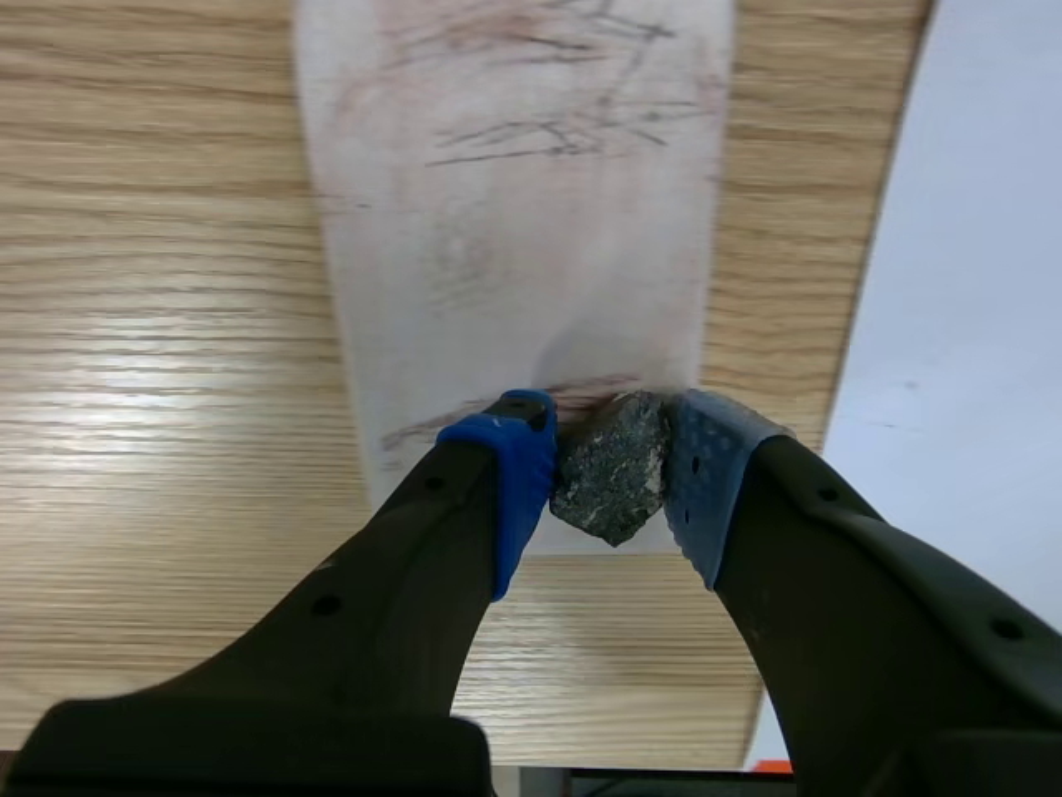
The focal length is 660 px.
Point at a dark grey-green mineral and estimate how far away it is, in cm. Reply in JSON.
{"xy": [613, 482], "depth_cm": 12.9}
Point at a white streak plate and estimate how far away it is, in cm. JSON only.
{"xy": [516, 249], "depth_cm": 10.1}
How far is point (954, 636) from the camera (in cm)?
6.6
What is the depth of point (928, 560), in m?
0.077
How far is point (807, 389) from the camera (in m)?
0.126
